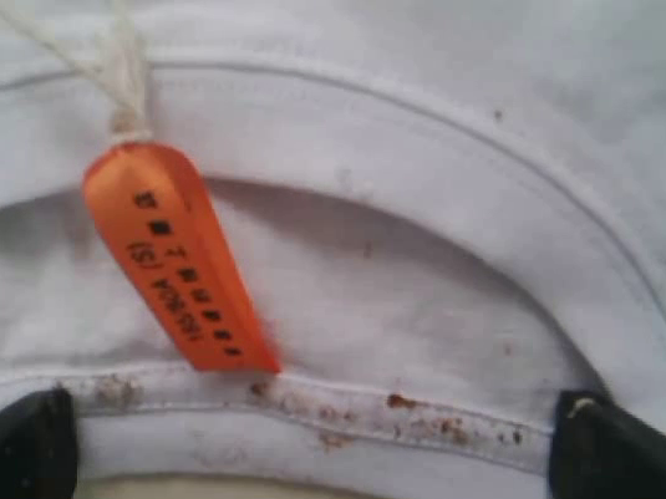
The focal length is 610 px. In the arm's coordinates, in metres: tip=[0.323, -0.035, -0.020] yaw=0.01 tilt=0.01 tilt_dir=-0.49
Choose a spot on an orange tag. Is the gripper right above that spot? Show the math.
Orange tag: at (148, 204)
Going straight down, the gripper lands at: (319, 434)
Gap right in the picture ≈ -0.023 m
Gap up in the picture ≈ 0.050 m
Picture right, in the arm's axes = (cos(yaw), sin(yaw)) = (cos(0.01), sin(0.01)) = (1.000, 0.010)
Picture up, in the arm's axes = (-sin(yaw), cos(yaw)) = (-0.010, 1.000)
Move = gap right · picture right + gap up · picture up = -0.023 · (1.000, 0.010) + 0.050 · (-0.010, 1.000) = (-0.024, 0.050) m
Goal = tip + move = (0.323, -0.035) + (-0.024, 0.050) = (0.299, 0.015) m
Length of the move = √((-0.024)² + 0.050²) = 0.055 m
Lined up (within 0.02 m)? 0.055 ≥ 0.02, so no
